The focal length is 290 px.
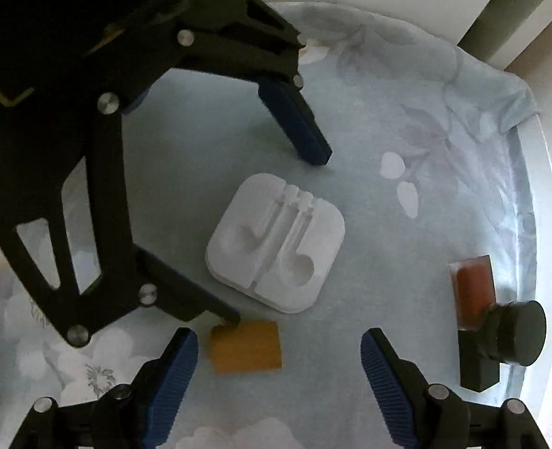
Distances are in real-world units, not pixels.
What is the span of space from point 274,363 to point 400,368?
0.187 feet

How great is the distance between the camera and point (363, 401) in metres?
0.12

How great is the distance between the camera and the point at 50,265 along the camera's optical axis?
0.13 metres

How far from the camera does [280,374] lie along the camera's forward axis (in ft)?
0.40

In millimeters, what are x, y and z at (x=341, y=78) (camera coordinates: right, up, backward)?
(42, 95, -168)

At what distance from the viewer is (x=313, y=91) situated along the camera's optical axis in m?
0.17

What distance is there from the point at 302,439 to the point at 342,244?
10.2 centimetres

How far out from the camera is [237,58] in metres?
0.09

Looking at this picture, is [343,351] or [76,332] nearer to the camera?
[76,332]

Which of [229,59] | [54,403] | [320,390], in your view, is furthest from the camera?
[320,390]

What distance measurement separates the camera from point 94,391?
4.62 inches

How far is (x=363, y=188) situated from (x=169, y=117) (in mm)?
117

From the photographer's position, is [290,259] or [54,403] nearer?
[54,403]

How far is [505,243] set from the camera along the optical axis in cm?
14.2

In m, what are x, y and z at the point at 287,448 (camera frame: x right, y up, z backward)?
(0.006, -0.112, -0.115)

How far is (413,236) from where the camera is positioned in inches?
5.48

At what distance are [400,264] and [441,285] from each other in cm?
2.7

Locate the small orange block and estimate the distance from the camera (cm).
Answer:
[245, 347], 11.6 cm
